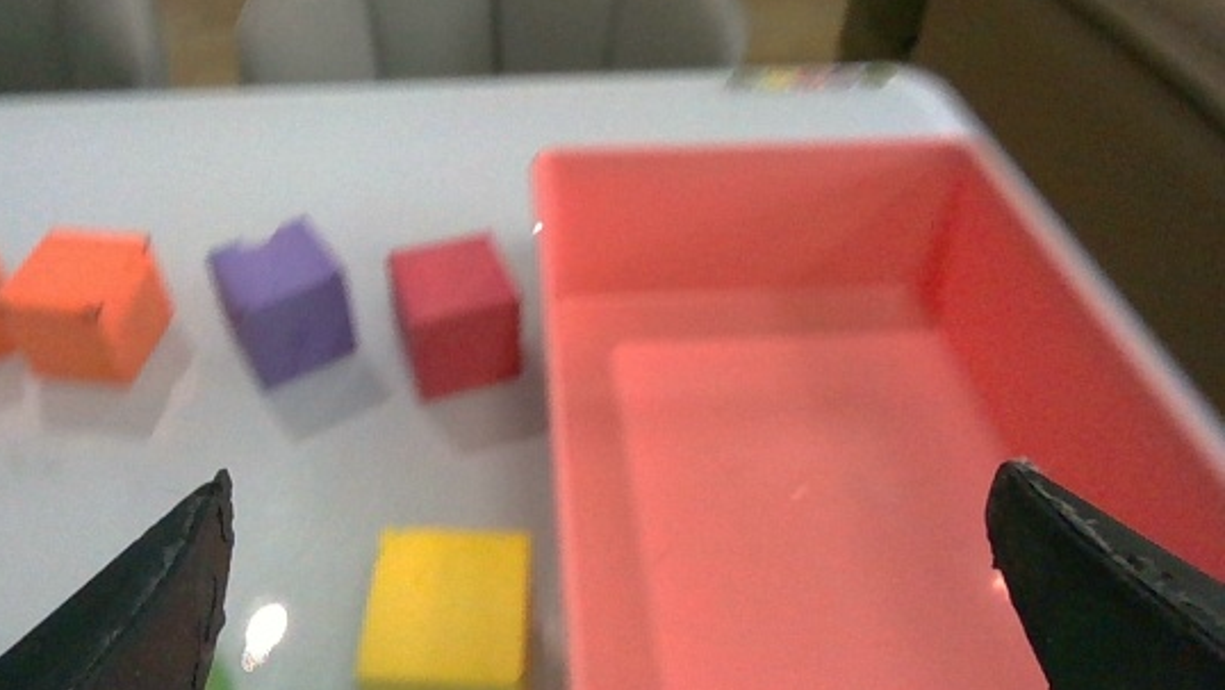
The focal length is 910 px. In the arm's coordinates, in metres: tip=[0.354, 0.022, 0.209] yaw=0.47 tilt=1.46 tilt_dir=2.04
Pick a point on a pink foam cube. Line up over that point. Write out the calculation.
Pink foam cube: pixel (458, 301)
Where the gripper would land: below the picture
Offset right in the picture ≈ -0.037 m
Offset up in the picture ≈ 0.307 m
Picture right, in the arm's axes = (cos(yaw), sin(yaw)) = (cos(0.47), sin(0.47)) = (0.892, 0.453)
Picture up, in the arm's axes = (-sin(yaw), cos(yaw)) = (-0.453, 0.892)
Move = offset right × picture right + offset up × picture up = -0.037 × (0.892, 0.453) + 0.307 × (-0.453, 0.892) = (-0.172, 0.257) m
Target = tip + move = (0.354, 0.022) + (-0.172, 0.257) = (0.182, 0.279) m
Distance to move = √((-0.172)² + 0.257²) = 0.309 m
Lined up to begin with (within 0.02 m)? 0.309 ≥ 0.02, so no
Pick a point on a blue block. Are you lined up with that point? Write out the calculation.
Blue block: pixel (281, 285)
Where the gripper would land: below the picture
Offset right in the picture ≈ -0.132 m
Offset up in the picture ≈ 0.321 m
Picture right, in the arm's axes = (cos(yaw), sin(yaw)) = (cos(0.47), sin(0.47)) = (0.892, 0.453)
Picture up, in the arm's axes = (-sin(yaw), cos(yaw)) = (-0.453, 0.892)
Move = offset right × picture right + offset up × picture up = -0.132 × (0.892, 0.453) + 0.321 × (-0.453, 0.892) = (-0.263, 0.227) m
Target = tip + move = (0.354, 0.022) + (-0.263, 0.227) = (0.091, 0.249) m
Distance to move = √((-0.263)² + 0.227²) = 0.347 m
Lined up (within 0.02 m)? 0.347 ≥ 0.02, so no
